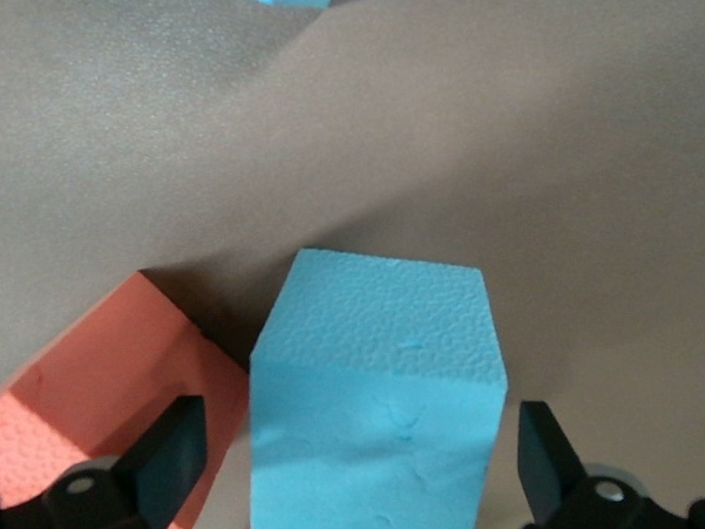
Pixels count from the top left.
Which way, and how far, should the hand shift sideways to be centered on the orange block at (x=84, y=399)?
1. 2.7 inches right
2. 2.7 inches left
2
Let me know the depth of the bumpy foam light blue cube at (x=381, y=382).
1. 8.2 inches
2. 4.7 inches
2
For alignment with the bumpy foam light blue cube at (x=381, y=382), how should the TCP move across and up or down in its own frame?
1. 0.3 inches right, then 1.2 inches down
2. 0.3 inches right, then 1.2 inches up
2
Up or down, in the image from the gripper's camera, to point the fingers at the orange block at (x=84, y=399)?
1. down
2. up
2
